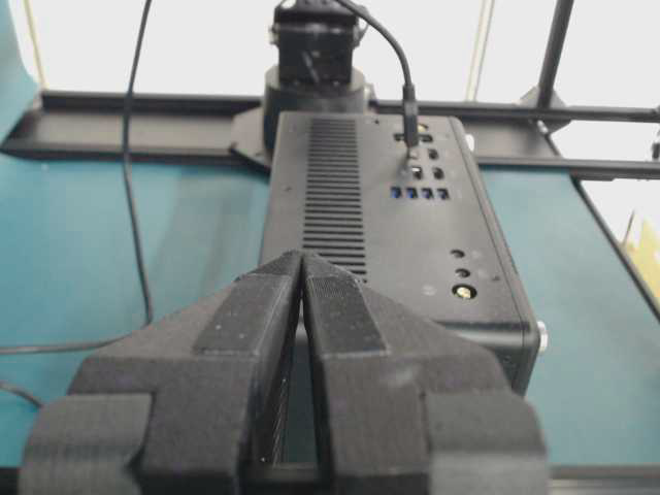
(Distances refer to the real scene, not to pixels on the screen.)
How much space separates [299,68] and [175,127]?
21.3cm

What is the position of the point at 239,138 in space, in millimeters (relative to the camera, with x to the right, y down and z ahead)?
(-92, -122, 769)

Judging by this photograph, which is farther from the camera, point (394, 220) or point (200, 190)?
point (200, 190)

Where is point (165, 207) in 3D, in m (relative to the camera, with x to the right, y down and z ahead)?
(-0.155, -0.036, 0.669)

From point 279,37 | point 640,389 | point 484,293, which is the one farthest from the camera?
point 279,37

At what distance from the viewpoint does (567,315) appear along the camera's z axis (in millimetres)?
551

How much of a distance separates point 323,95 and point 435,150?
34.5 centimetres

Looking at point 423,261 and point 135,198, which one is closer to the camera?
point 423,261

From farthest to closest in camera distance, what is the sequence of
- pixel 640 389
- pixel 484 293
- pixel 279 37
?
pixel 279 37
pixel 640 389
pixel 484 293

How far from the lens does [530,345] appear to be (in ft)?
0.791

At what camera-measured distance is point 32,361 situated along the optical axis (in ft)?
1.572

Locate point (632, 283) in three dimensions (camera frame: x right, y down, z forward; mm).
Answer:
(288, 37, 598)

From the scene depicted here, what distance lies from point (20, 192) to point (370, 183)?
1.608ft

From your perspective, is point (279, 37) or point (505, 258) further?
point (279, 37)

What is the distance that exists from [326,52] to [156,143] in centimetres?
24.4

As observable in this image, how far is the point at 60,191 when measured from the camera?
69.3 cm

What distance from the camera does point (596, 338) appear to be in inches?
20.76

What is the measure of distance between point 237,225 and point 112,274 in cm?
13.1

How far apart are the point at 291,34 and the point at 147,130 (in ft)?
0.827

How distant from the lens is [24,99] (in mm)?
835

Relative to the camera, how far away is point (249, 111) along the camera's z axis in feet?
2.918

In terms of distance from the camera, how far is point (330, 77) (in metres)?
0.710

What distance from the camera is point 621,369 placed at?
1.638 feet
